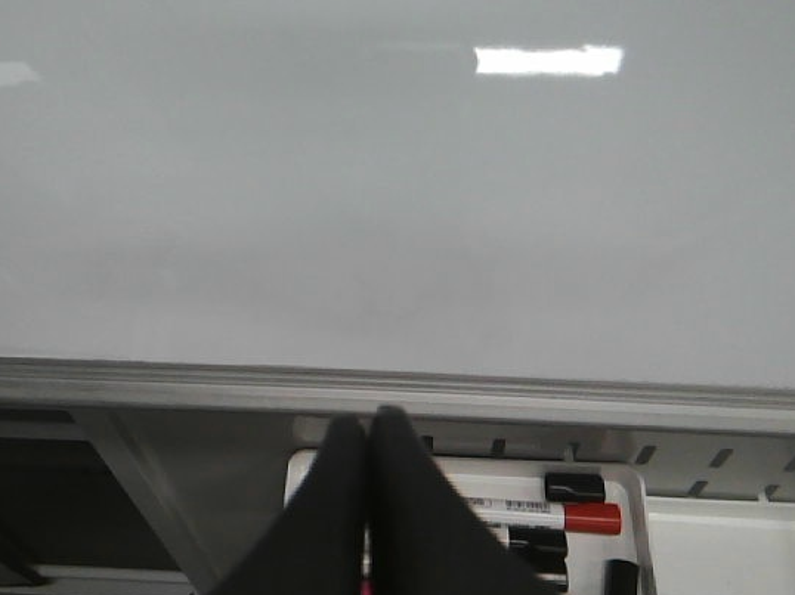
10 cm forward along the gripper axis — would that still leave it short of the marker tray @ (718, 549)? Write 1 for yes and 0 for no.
1
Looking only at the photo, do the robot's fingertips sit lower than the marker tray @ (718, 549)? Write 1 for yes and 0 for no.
0
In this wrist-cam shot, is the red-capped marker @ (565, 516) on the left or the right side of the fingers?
right
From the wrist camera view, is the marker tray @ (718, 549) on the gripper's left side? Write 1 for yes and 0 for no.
0
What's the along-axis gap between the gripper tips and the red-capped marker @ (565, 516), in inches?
8.8 in
